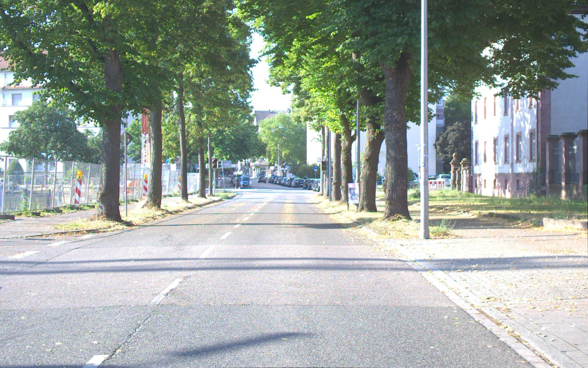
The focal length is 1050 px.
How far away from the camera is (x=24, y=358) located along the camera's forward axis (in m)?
8.30

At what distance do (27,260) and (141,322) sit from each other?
8458mm

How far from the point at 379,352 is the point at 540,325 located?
211cm

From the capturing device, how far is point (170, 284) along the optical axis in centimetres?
1319

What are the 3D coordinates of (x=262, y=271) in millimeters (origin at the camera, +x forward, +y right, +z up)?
(14931, -416, -1284)

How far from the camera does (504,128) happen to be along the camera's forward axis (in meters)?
76.6

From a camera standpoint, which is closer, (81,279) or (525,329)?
(525,329)

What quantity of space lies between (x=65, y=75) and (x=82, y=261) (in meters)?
14.9

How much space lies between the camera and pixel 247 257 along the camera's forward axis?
683 inches

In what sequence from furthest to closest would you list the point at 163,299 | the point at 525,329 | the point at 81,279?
the point at 81,279, the point at 163,299, the point at 525,329

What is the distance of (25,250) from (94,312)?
9.51 m

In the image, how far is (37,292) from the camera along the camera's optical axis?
12.8 metres

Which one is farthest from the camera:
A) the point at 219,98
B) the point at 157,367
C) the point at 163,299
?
the point at 219,98

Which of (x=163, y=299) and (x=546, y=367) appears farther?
(x=163, y=299)

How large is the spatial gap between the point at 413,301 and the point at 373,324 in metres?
1.67

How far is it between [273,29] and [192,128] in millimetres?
12375

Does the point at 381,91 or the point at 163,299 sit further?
the point at 381,91

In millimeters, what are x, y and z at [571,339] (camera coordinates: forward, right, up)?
(9006, 2396, -1352)

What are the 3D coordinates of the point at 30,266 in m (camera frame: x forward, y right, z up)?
(16.79, -4.19, -1.36)

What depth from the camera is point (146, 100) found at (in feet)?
106

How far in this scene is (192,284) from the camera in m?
13.2

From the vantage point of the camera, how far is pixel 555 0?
26.8 metres

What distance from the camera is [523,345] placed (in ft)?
28.7
